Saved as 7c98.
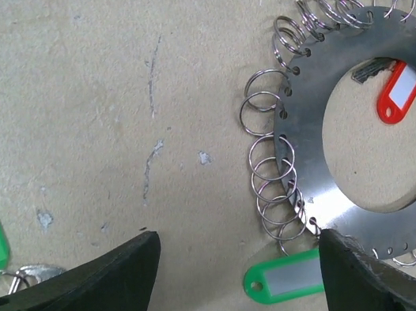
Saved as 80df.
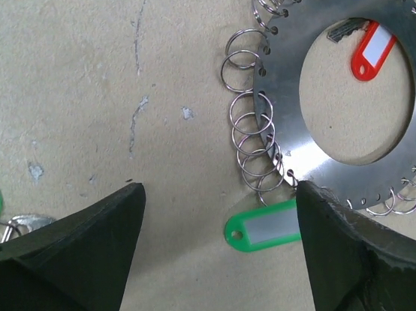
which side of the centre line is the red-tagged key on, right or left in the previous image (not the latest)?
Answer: right
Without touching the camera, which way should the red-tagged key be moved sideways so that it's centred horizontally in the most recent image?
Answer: left
